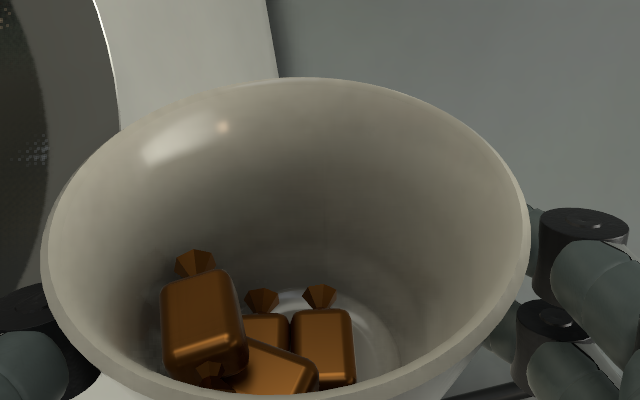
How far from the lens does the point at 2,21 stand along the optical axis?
0.621ft

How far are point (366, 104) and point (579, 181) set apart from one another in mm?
546

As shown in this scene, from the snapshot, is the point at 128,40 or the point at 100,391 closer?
the point at 100,391

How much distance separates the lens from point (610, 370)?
3.82 inches

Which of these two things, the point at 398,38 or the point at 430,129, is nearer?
the point at 430,129

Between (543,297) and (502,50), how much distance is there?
524 millimetres

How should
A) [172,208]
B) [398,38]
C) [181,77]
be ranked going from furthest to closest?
[398,38] → [181,77] → [172,208]

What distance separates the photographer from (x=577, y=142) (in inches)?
22.89

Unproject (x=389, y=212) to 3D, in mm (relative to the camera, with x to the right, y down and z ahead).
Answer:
(20, 4, 147)

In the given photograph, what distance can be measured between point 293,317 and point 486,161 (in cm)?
7.6

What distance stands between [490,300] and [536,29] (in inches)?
21.76

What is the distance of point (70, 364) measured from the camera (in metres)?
0.10

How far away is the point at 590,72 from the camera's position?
0.55 meters

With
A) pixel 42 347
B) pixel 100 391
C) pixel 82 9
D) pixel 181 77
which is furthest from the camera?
pixel 181 77

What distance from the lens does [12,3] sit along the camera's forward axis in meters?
0.18

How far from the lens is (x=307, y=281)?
172 millimetres

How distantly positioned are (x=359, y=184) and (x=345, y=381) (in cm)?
5.6

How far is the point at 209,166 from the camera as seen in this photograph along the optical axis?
5.58 inches

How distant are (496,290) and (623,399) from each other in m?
0.02

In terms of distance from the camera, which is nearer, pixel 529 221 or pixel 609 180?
pixel 529 221

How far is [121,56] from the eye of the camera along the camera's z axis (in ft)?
1.03

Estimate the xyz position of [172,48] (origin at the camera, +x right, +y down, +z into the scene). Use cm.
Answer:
(-11.0, -11.3, 37.5)

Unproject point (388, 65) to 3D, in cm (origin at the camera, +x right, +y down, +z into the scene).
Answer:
(8.2, -16.0, 59.9)
